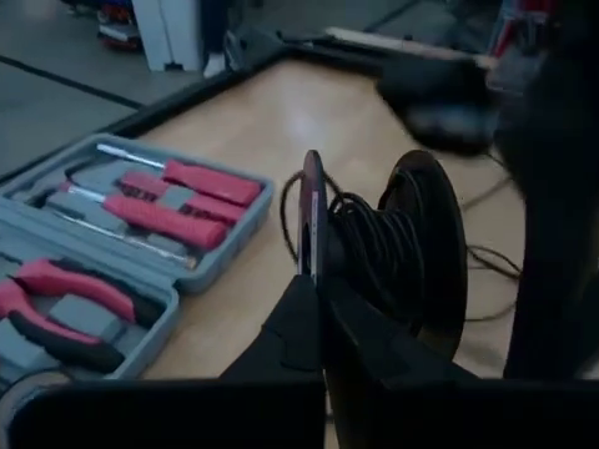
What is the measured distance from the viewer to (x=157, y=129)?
449 millimetres

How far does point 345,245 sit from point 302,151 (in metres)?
0.302

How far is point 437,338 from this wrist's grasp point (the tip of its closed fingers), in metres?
0.037

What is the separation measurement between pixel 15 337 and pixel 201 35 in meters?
2.668

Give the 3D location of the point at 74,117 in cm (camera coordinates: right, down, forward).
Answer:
(-122.8, -58.1, 215.1)

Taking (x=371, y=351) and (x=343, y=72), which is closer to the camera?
(x=371, y=351)

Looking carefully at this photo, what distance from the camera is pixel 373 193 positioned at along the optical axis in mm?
367

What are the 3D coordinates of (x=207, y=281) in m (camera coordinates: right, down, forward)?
(-0.061, 0.038, 0.267)

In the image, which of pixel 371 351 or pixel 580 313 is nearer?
pixel 371 351

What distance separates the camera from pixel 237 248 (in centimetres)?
29.6

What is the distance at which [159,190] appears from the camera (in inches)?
13.14

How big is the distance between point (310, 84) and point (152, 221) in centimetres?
33.8

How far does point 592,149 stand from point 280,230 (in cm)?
23.7

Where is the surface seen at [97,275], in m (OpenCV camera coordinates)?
(-0.132, 0.033, 0.259)

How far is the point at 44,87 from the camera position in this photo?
2439mm

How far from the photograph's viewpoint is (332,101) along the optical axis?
1.673ft

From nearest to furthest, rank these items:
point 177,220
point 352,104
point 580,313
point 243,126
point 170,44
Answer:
point 580,313
point 177,220
point 243,126
point 352,104
point 170,44

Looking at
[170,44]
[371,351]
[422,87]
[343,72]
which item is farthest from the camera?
[170,44]

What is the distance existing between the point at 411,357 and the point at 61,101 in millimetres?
2735

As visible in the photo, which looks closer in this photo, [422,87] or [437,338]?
[437,338]

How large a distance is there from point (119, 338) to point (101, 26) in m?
3.502

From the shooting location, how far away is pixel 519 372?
0.375 ft

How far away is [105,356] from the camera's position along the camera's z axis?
214 mm

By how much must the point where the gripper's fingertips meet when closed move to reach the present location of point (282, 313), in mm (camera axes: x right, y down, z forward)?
(-10, -2, -28)

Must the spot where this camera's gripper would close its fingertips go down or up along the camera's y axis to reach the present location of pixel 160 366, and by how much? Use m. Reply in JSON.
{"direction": "down", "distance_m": 0.063}

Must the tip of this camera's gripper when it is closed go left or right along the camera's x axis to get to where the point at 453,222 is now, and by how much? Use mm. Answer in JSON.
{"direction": "right", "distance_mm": 40}

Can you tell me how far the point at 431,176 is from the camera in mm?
132
